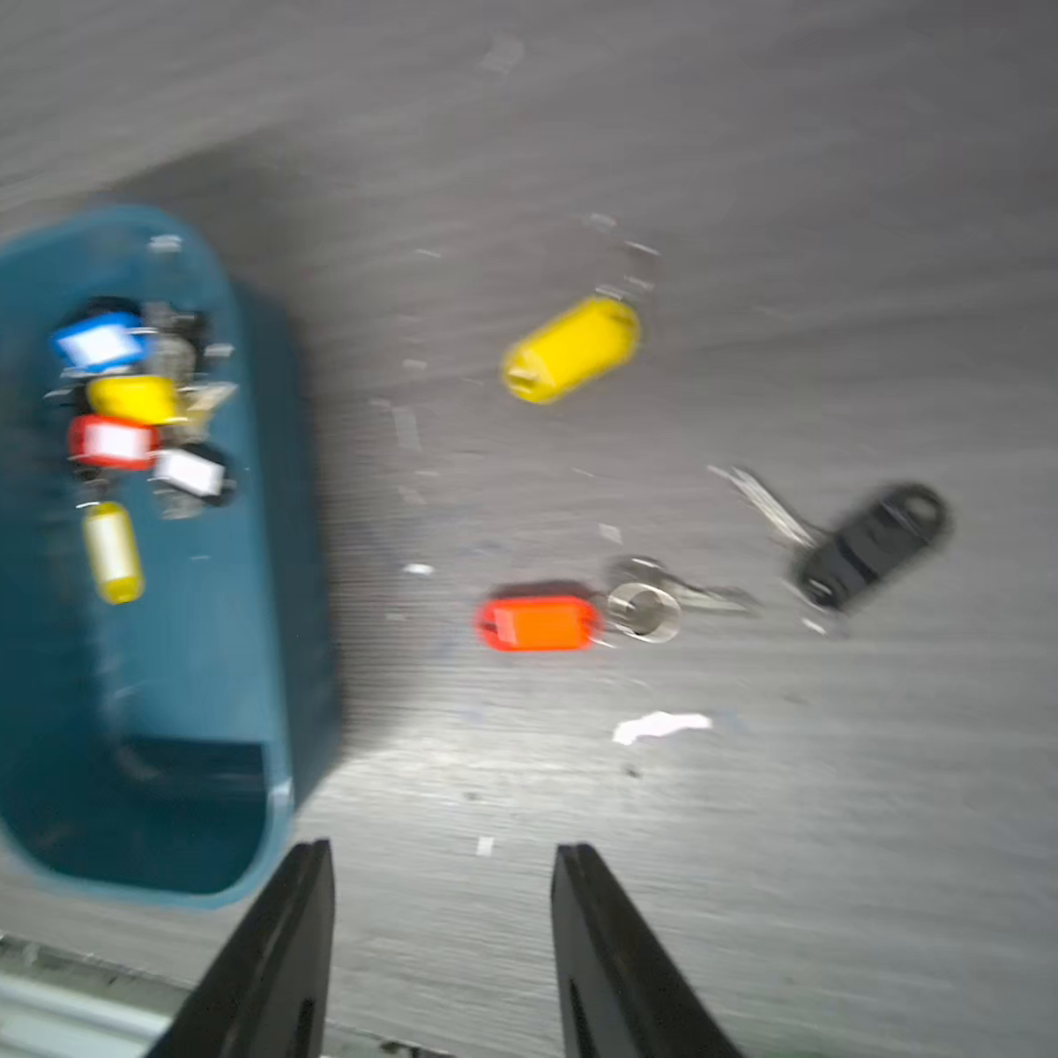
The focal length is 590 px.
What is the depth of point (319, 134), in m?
0.26
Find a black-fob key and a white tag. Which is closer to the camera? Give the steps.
Black-fob key: at (897, 526), depth ≈ 19.7 cm
White tag: at (197, 475), depth ≈ 27.9 cm
Comparison: 19.7 < 27.9
Closer to the camera: black-fob key
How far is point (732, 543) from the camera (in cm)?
21.6
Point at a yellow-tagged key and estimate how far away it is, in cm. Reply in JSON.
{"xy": [139, 398], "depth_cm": 27.4}
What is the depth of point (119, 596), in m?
0.30
